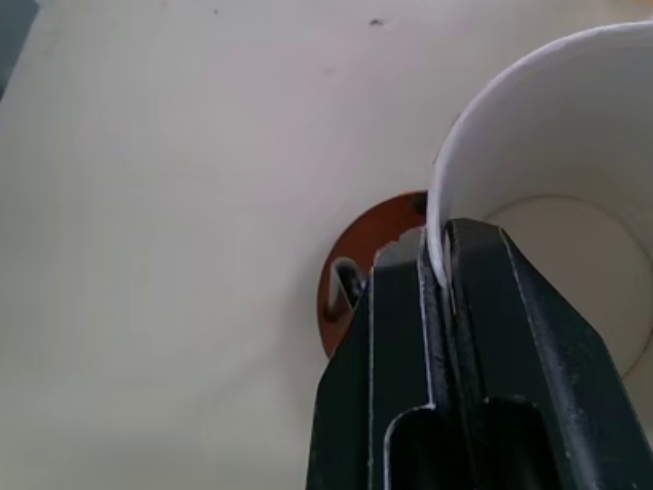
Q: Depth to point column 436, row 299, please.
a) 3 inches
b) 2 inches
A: a) 3 inches
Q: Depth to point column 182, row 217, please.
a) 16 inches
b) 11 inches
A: b) 11 inches
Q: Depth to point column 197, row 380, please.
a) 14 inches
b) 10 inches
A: b) 10 inches
